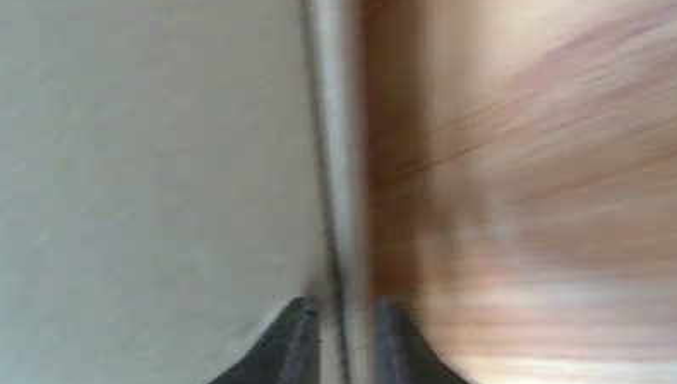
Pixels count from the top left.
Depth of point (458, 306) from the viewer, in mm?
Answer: It's roughly 169 millimetres from the lens.
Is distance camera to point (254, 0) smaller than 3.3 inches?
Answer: No.
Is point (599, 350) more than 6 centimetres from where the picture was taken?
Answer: Yes.
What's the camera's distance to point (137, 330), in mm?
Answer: It's about 141 millimetres away.
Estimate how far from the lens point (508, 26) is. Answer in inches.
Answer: About 5.0 inches.
